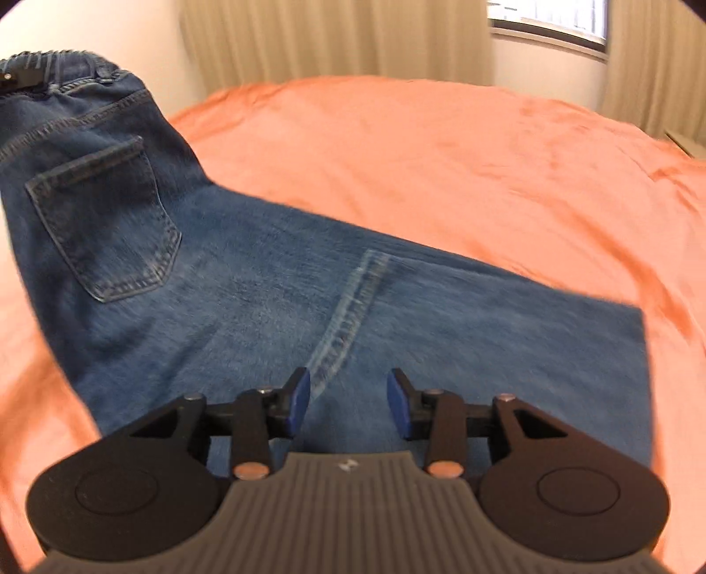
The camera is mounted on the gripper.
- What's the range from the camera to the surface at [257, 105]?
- 23.0 inches
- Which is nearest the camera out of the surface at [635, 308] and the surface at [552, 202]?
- the surface at [635, 308]
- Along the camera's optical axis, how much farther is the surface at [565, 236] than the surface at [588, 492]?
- 8.5 inches
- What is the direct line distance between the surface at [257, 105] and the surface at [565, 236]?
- 24.5 inches
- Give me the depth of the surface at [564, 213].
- 10.9 inches
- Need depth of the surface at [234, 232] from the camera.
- 12.0 inches
